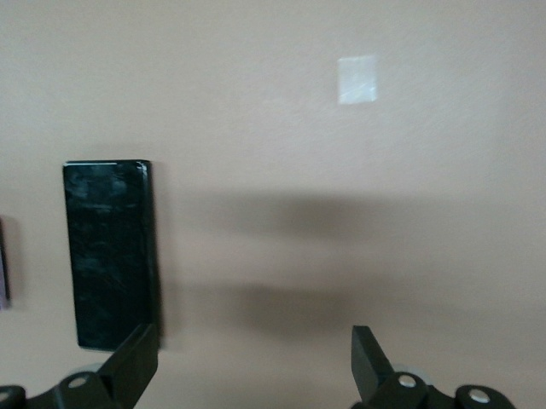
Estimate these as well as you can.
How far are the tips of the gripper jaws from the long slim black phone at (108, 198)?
Approximately 16.2 cm
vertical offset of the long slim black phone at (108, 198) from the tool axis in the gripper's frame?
Up 6.2 cm
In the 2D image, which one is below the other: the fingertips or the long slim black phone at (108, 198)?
The fingertips
